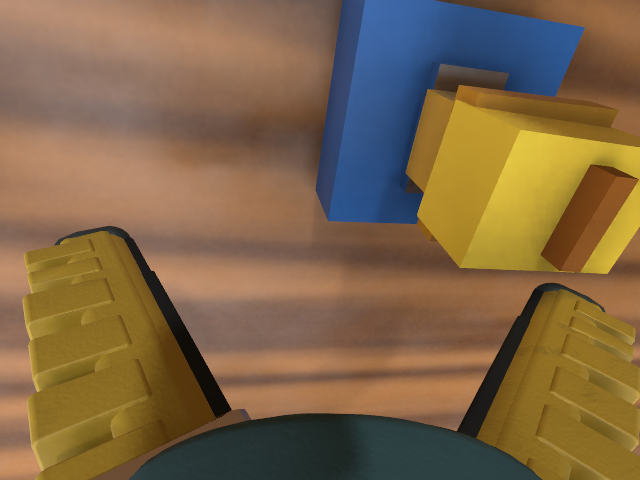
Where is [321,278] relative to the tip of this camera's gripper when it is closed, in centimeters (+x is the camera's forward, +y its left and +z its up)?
(9.4, 0.3, -0.4)

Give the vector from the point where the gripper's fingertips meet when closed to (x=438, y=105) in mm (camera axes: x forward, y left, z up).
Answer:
(5, -34, 60)

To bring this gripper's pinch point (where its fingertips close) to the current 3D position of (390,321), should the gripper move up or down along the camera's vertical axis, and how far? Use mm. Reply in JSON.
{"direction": "down", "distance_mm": 33}

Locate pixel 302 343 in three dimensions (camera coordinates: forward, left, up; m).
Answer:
(0.235, 0.011, -0.063)

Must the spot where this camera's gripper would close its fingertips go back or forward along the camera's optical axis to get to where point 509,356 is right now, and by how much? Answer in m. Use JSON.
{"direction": "back", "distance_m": 0.033}

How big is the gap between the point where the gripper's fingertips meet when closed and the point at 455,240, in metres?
0.04

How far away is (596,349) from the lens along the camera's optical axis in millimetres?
86

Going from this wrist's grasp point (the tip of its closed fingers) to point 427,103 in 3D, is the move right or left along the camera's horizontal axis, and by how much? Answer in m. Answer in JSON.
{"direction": "right", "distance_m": 0.033}

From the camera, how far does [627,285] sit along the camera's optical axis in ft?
0.86

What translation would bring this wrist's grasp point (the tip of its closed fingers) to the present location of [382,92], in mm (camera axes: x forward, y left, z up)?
(16, -18, 68)

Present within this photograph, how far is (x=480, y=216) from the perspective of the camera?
88 mm

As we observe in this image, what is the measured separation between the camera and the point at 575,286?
0.830 ft

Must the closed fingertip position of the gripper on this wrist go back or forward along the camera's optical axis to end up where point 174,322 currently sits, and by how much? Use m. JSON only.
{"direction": "back", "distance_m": 0.038}

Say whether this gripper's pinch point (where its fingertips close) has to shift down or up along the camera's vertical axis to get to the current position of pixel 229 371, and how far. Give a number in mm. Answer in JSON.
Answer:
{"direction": "down", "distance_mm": 63}

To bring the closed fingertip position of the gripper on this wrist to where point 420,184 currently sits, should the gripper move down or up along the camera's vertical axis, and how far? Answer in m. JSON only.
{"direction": "up", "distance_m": 0.036}

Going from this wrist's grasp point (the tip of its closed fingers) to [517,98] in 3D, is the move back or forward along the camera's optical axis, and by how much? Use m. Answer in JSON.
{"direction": "back", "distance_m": 0.022}

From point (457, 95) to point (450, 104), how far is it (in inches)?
0.58

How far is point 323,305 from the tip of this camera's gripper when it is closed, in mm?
106

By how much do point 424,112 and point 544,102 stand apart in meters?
0.04
